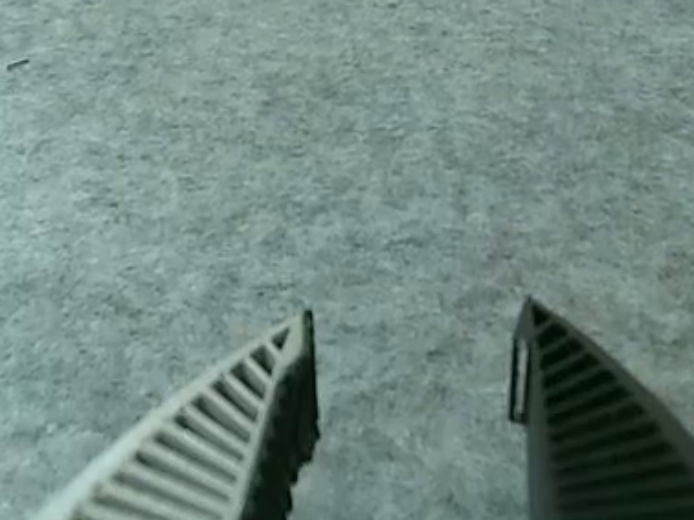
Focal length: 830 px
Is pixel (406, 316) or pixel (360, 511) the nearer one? Pixel (360, 511).
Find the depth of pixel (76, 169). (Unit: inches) 11.6 inches.
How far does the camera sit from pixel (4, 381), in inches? 9.5 inches.
